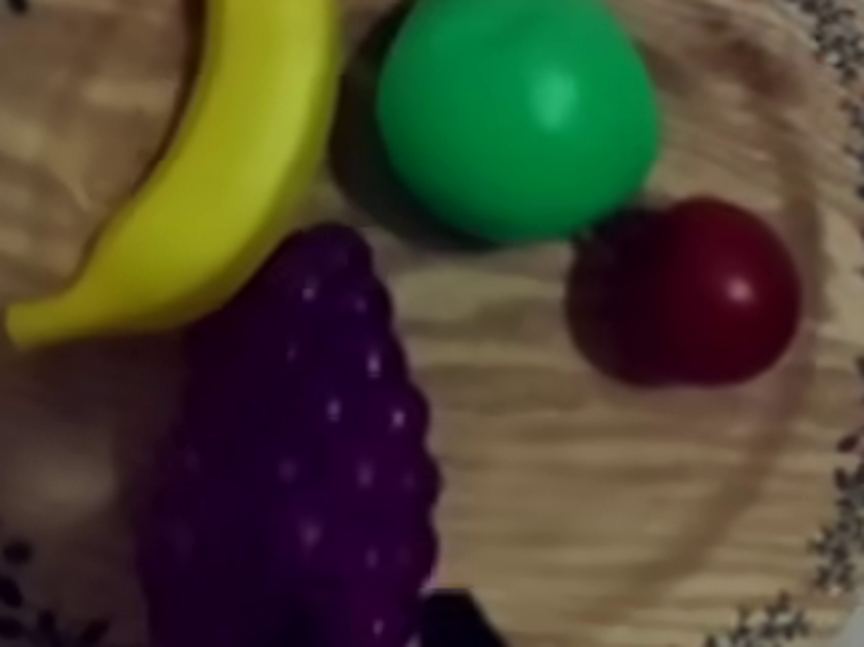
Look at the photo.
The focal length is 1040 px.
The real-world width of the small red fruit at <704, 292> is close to 4.7 centimeters.
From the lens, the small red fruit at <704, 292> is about 24.2 centimeters away.
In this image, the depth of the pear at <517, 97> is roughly 21.9 centimeters.
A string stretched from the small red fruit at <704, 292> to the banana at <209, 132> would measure 12.5 centimeters.
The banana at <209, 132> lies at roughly 23.5 centimeters from the camera.
